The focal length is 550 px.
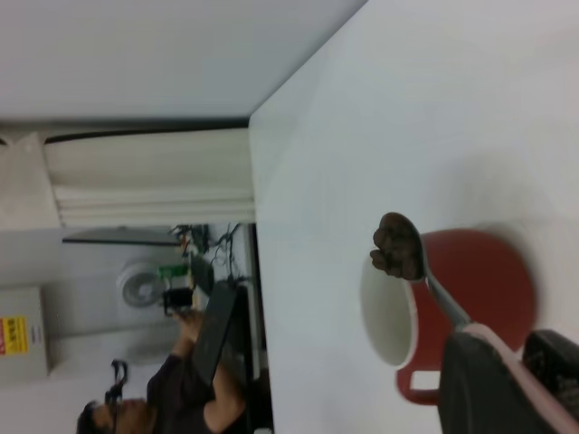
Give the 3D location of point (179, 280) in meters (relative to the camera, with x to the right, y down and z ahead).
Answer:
(-0.520, 0.291, 2.720)

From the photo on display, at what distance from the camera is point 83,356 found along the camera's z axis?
3.25 metres

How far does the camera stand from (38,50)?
60.5cm

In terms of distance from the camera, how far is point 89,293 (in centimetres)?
319.6

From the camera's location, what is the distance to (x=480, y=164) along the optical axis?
386mm

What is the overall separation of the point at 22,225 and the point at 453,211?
0.78 meters

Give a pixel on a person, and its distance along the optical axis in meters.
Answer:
(182, 381), 2.231 meters

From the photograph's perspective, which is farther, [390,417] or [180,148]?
[180,148]

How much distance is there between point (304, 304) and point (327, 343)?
0.09 metres

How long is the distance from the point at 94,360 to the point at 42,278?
0.57 metres

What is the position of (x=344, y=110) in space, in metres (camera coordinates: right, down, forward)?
(0.064, -0.119, 0.590)

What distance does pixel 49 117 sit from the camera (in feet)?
2.93

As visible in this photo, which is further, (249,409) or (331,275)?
(249,409)

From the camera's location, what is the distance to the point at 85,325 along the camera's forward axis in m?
3.23

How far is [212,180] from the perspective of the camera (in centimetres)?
96.9

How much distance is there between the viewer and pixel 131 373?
3323 mm

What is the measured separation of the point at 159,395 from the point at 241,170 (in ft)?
5.31

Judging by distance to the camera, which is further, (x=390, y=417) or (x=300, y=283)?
(x=300, y=283)
